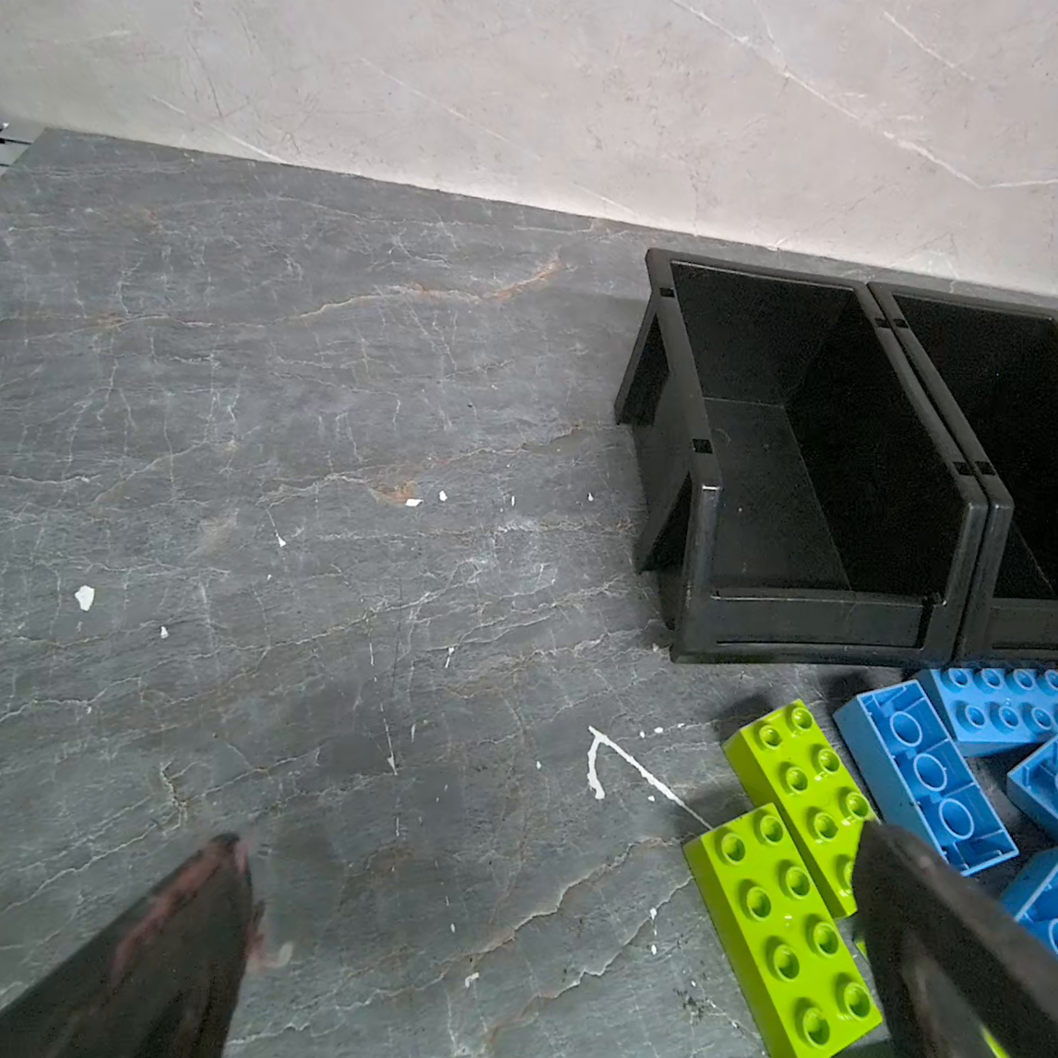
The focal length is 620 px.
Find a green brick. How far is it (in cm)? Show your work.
Location: (811, 1004)
Endpoints: (733, 964), (828, 917)
Size in pixels = √((828 - 733)² + (964 - 917)²) = 106 px
Physical size ≈ 3.4 cm
Depth = focal length · physical size / size in pixels = 620 · 3.4 / 106 = 19.9 cm
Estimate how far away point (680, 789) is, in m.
0.239
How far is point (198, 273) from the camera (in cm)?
35.6
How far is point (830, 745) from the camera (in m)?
0.262
